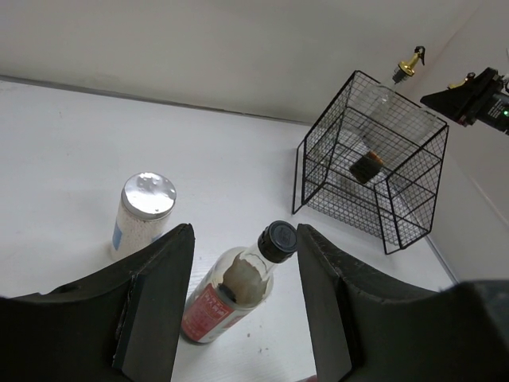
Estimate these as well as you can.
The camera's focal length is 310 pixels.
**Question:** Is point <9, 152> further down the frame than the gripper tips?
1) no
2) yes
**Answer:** 1

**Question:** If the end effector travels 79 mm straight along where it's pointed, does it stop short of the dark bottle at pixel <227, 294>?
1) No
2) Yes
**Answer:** 1

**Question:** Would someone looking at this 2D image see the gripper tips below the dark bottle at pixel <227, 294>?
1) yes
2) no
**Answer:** 2

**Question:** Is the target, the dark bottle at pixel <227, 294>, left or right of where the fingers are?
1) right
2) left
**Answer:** 2

